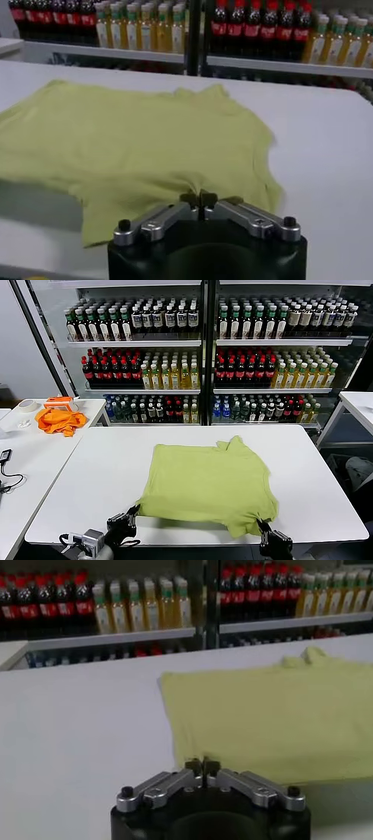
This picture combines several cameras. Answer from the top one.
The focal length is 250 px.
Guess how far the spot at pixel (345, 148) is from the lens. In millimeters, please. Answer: 425 mm
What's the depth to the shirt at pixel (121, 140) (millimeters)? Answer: 422 mm
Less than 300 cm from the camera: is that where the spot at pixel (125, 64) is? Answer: yes
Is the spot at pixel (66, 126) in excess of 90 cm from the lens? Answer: no
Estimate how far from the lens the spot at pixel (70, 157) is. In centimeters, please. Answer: 37.8 cm
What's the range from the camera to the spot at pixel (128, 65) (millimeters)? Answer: 1436 mm
